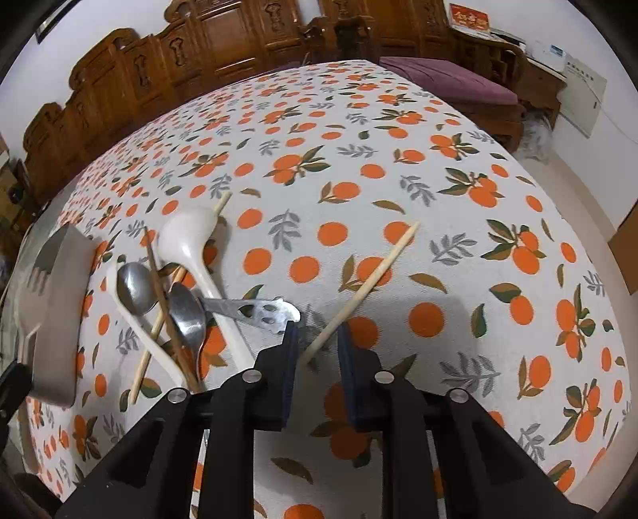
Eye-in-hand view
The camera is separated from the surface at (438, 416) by 61 mm.
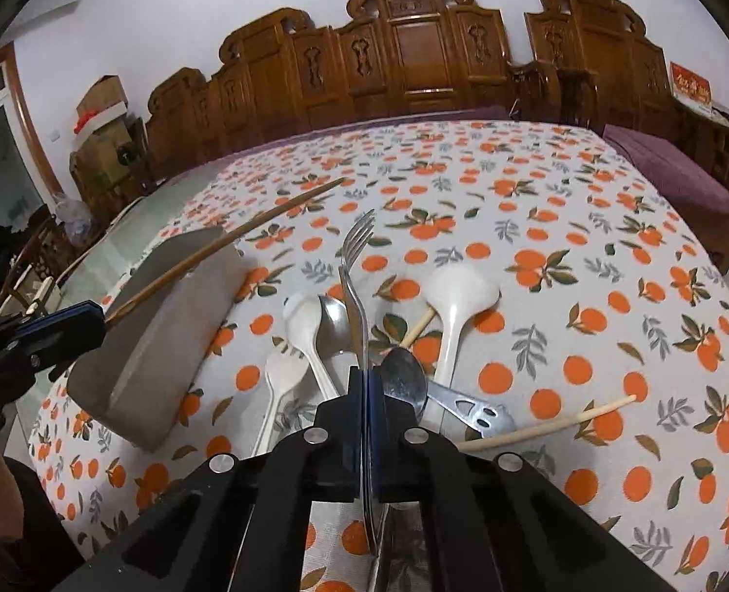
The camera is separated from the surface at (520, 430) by 132 mm.
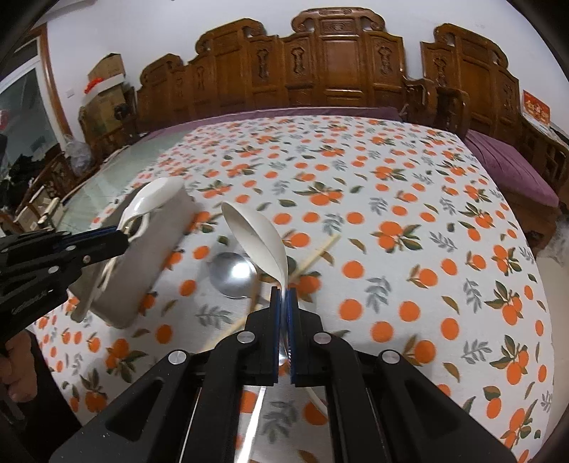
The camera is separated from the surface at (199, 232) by 274 mm.
